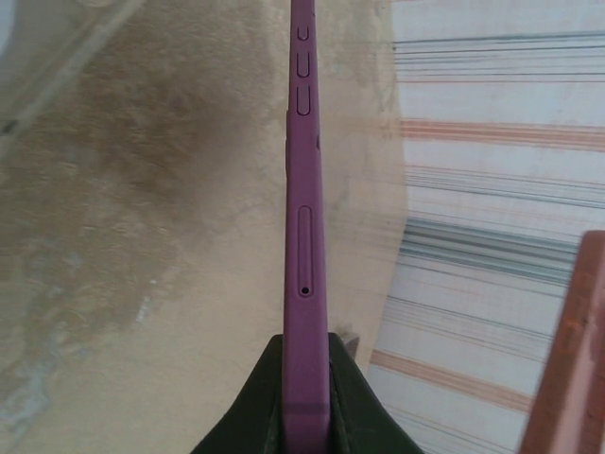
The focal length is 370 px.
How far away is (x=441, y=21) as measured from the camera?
0.375 metres

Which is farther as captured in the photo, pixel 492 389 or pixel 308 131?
pixel 492 389

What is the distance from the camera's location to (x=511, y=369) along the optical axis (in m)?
0.613

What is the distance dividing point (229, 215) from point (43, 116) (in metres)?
0.095

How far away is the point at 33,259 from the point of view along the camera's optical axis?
101 mm

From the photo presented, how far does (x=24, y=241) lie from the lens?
0.323ft

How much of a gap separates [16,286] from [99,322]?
0.032 metres

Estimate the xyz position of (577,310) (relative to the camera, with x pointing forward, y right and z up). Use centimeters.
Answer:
(15.1, 11.6, -3.6)

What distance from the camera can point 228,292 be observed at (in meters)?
0.193

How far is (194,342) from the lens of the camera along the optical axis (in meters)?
0.174

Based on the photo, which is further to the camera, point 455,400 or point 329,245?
point 455,400

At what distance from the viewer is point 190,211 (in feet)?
0.514

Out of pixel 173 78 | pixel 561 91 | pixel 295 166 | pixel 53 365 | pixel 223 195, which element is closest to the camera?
pixel 295 166

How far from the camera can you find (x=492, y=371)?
0.620 m

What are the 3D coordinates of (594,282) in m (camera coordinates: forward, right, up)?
(0.155, 0.125, -0.024)

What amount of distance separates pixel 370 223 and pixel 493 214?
0.311m

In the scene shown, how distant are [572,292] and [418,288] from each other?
0.583m

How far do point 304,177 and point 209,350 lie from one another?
13.7 cm

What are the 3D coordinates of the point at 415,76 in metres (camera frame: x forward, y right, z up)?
(0.442, 0.141, 0.179)

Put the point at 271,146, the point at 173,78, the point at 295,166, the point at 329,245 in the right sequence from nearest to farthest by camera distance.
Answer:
the point at 295,166 < the point at 173,78 < the point at 271,146 < the point at 329,245

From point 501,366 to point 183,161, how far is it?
2.189 ft

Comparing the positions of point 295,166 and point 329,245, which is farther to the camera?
point 329,245

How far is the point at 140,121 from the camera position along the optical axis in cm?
12.6
